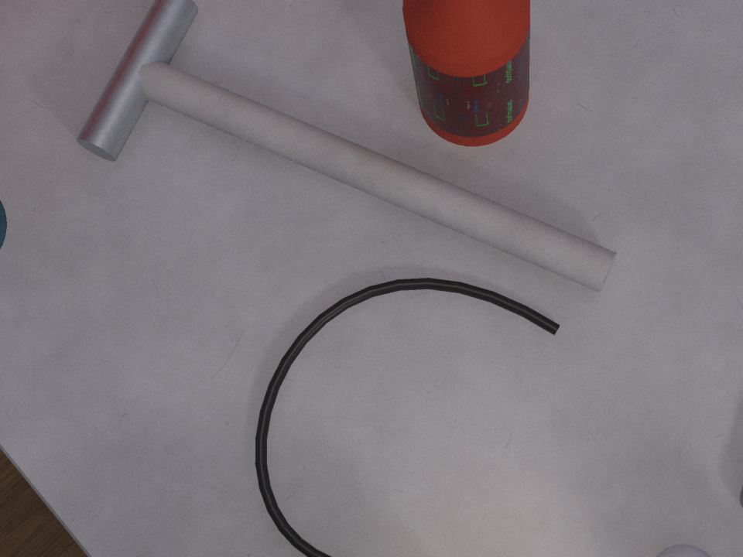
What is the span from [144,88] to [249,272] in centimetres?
13.1

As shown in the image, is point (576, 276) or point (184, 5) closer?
point (576, 276)

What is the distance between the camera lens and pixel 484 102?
0.748 meters

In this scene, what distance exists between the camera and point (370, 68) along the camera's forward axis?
0.831m

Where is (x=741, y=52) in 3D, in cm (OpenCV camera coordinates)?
(22.3, -13.6, 80.8)

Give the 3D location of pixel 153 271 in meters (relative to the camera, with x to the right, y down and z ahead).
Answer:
(-0.131, -0.004, 0.810)

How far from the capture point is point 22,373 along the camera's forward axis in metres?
0.801

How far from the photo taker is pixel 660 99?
31.72 inches

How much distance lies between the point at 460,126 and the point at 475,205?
4.8cm

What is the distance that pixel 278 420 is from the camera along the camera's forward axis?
77.6 centimetres

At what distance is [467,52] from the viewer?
0.694m

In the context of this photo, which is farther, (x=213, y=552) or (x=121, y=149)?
(x=121, y=149)

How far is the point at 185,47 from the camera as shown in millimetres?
849

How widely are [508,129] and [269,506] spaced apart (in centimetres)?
26.2

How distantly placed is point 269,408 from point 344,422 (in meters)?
0.044

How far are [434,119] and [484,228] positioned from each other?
7.4 centimetres

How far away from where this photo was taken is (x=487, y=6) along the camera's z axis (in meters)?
0.679

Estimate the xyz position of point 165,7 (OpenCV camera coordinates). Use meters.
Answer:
(-0.127, -0.167, 0.829)

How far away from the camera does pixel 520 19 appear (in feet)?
2.287

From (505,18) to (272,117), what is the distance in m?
0.175
